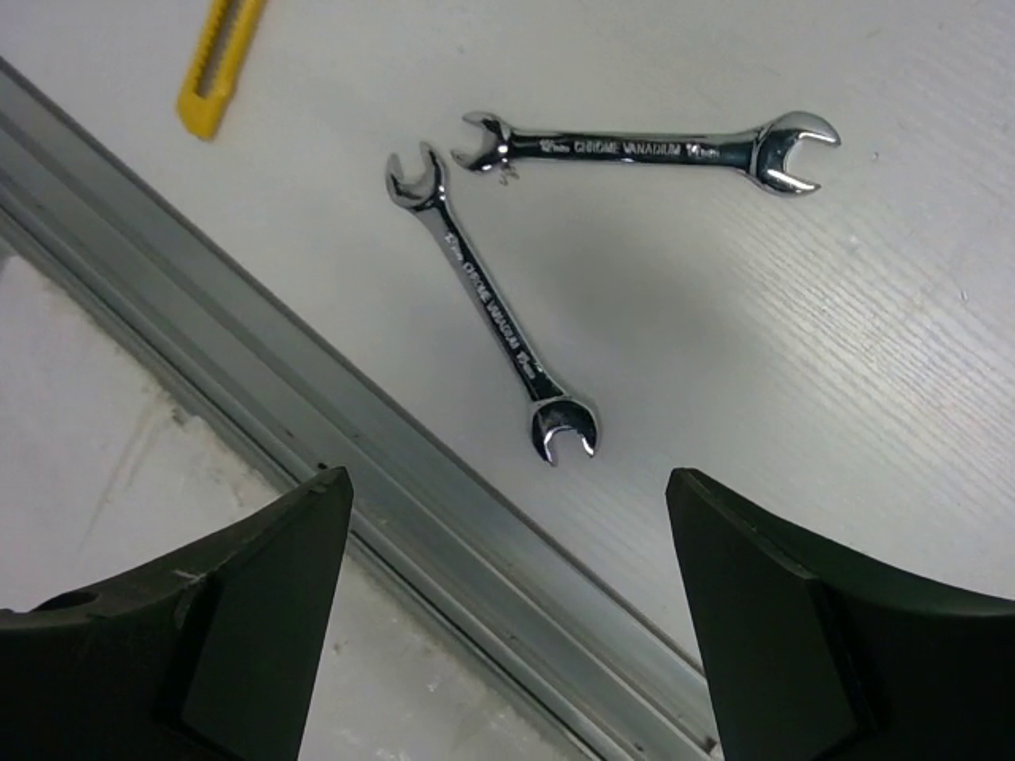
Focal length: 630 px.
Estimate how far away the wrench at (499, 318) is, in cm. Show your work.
True size: about 12.8 cm
Opposite edges: (418, 177), (564, 430)
Size in the image = sqrt((564 - 418)^2 + (430 - 177)^2) = 292 px
Depth = focal length * true size / size in the image = 630 * 12.8 / 292 = 27.6 cm
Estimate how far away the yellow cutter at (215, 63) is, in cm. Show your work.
True size: about 2.3 cm
Opposite edges: (194, 56), (238, 71)
Size in the image = sqrt((238 - 194)^2 + (71 - 56)^2) = 46 px
Depth = focal length * true size / size in the image = 630 * 2.3 / 46 = 31.5 cm
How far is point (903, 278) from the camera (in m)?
0.224
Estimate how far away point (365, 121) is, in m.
0.279
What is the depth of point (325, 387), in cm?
31.4
